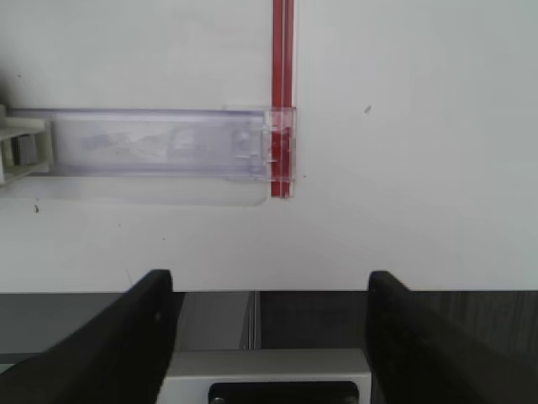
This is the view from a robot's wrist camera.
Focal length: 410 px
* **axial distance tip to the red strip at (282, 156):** 4.2 inches.
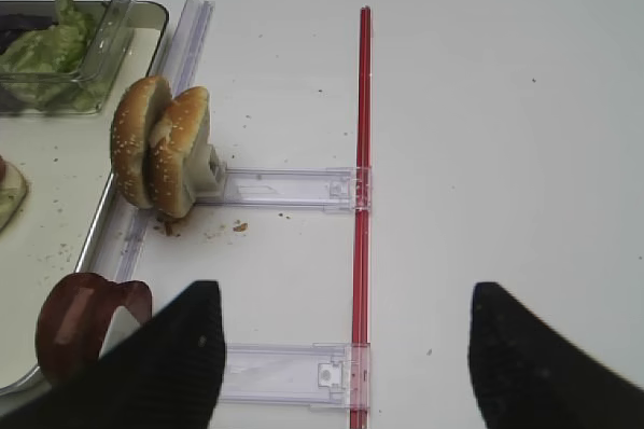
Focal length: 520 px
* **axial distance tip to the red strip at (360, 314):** 7.6 inches.
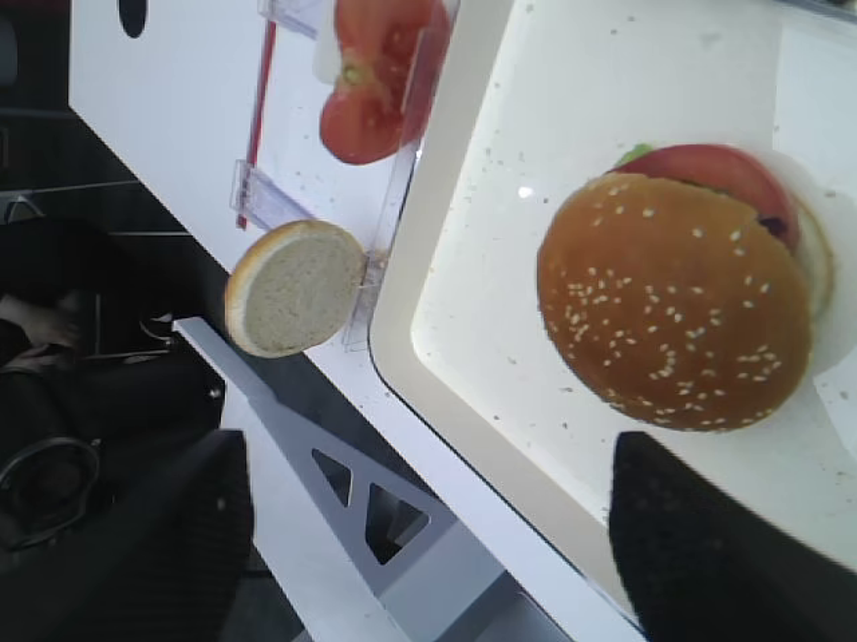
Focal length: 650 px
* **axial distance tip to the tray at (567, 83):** 7.7 inches.
